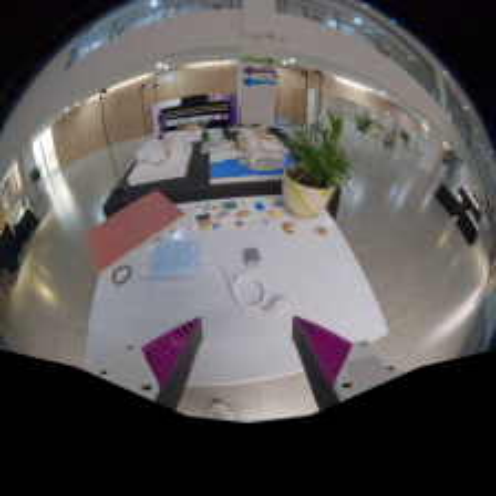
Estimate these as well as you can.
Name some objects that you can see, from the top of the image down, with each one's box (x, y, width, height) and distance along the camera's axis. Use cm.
- potted green plant: [281, 113, 69, 106]; 50.9 cm
- potted green plant: [352, 113, 27, 35]; 357.8 cm
- red book: [89, 190, 97, 82]; 66.4 cm
- sticker sheet: [190, 199, 93, 33]; 67.0 cm
- small brown sticker: [281, 224, 13, 11]; 63.9 cm
- small brown sticker: [314, 226, 14, 11]; 63.8 cm
- light blue power strip: [142, 241, 60, 38]; 49.3 cm

